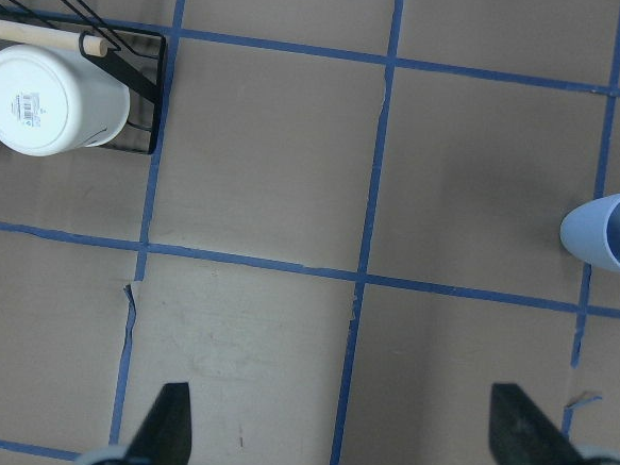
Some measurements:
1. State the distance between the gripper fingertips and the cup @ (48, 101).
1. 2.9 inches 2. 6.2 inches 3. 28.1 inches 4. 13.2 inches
4
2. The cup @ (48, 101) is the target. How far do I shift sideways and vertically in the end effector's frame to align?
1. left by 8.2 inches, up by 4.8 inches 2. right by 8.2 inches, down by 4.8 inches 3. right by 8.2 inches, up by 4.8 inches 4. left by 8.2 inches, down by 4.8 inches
1
